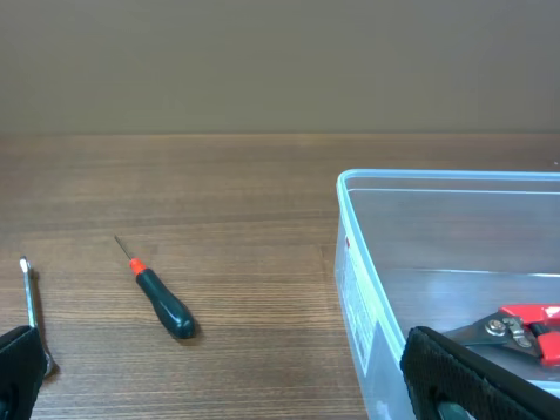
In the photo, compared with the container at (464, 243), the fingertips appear lower.
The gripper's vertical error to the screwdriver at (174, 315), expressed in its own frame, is 129 mm down.
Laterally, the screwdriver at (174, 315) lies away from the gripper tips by 39 mm to the left.
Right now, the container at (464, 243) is 311 mm from the gripper tips.
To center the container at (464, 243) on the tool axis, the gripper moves 206 mm to the right and 98 mm down.
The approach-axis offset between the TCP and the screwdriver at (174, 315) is 157 mm.
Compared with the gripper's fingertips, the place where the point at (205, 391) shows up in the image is lower.
